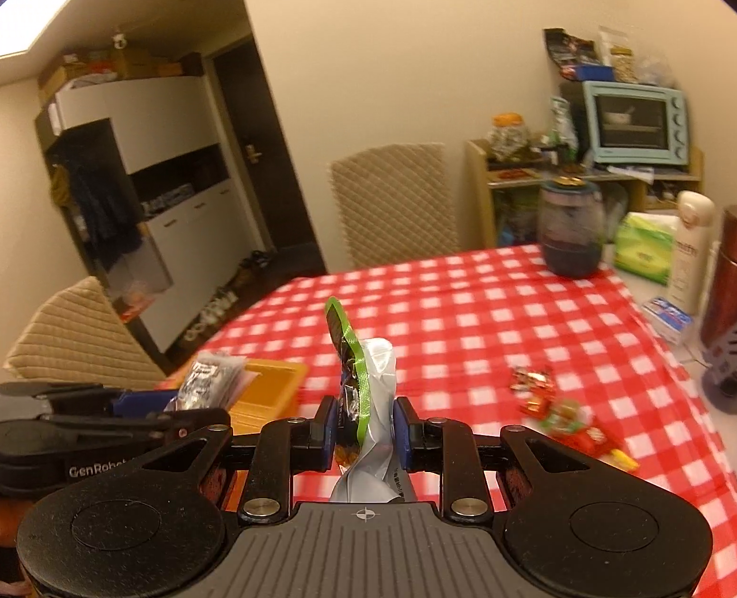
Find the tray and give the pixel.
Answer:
(271, 390)

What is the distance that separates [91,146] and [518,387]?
263.5 centimetres

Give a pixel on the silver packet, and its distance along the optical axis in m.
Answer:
(210, 379), 0.212 m

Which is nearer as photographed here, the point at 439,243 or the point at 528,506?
the point at 528,506

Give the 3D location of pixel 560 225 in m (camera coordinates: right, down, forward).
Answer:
(0.325, -0.129, 0.529)

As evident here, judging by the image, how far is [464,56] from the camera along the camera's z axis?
1135 millimetres

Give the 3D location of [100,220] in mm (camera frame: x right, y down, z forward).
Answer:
(-1687, -523, 1728)

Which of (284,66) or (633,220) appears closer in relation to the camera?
(633,220)

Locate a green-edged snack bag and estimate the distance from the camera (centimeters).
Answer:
[361, 386], 12.9 centimeters

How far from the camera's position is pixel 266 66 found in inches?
49.79

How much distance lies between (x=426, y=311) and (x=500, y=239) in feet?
2.431

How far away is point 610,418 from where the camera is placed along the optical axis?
31.0cm

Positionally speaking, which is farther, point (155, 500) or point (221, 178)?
point (221, 178)

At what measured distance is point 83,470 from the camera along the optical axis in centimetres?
9.0

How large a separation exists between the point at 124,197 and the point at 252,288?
133.7cm

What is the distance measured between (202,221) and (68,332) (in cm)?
206.9

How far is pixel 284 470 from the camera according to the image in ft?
0.222

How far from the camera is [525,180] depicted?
3.304ft

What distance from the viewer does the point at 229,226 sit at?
296.8cm

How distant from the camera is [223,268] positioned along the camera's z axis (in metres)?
2.851
